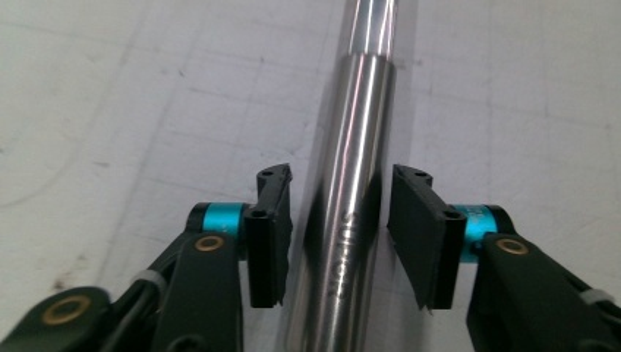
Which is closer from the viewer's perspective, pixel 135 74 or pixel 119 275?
pixel 119 275

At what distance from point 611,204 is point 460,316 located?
0.073m

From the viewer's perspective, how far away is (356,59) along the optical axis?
106 millimetres

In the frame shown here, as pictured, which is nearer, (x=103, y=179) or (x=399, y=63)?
(x=103, y=179)

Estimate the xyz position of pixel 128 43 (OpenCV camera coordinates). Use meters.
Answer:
(-0.078, -0.056, 0.134)

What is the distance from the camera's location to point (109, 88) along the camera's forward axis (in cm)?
12.6

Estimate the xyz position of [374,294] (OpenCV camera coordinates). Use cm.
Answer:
(2.1, 3.8, 10.3)

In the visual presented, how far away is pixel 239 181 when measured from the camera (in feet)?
0.377

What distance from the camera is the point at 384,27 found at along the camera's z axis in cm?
13.1

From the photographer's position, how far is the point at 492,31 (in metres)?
0.142

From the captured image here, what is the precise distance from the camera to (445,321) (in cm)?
10.1

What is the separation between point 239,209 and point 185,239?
0.55 inches

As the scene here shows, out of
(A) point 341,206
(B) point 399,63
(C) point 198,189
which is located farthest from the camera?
(B) point 399,63

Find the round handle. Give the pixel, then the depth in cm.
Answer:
(344,213), 8.6 cm

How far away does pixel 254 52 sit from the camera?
134mm

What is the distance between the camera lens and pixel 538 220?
0.113 metres

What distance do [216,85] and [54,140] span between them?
63 millimetres

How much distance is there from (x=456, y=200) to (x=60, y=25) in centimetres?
17.8
